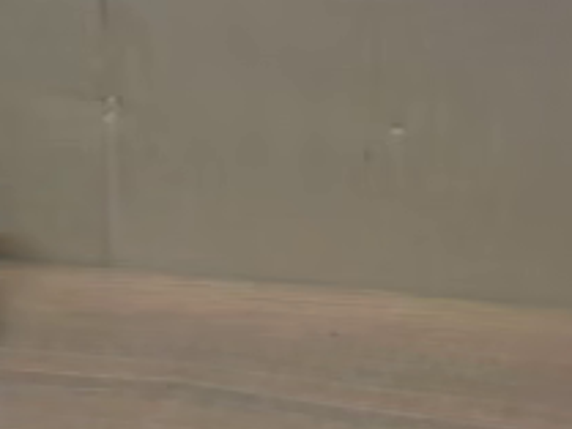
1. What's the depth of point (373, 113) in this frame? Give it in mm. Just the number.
596
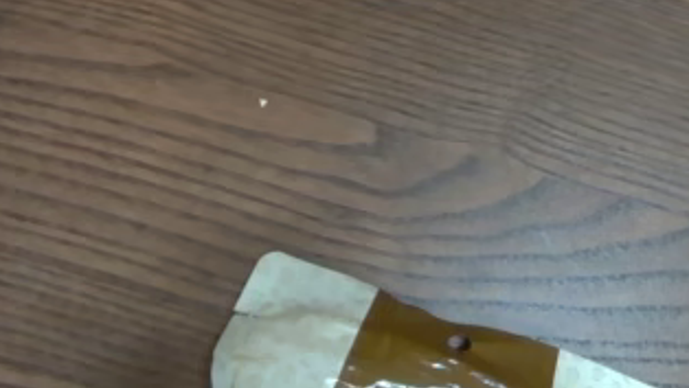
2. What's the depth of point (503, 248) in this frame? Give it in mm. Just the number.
263
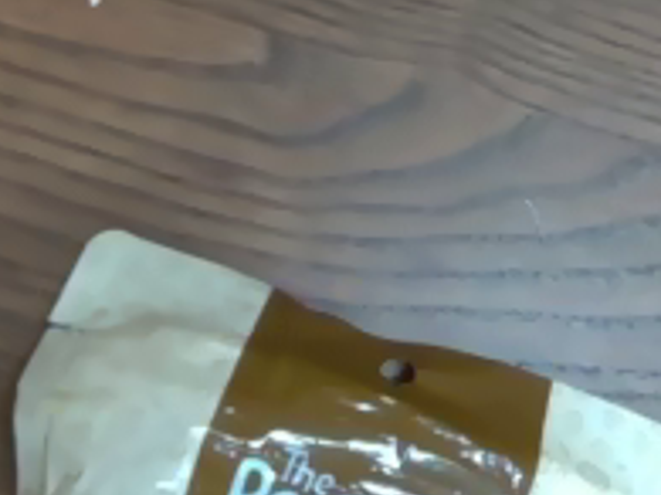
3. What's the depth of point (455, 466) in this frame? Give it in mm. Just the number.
236
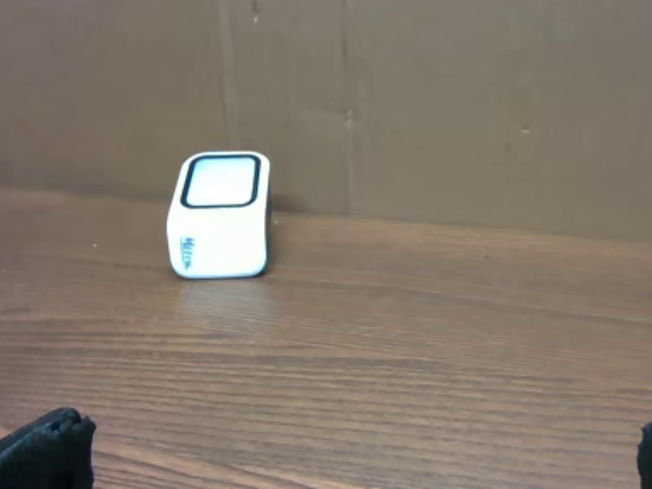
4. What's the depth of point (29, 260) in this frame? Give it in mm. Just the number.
582
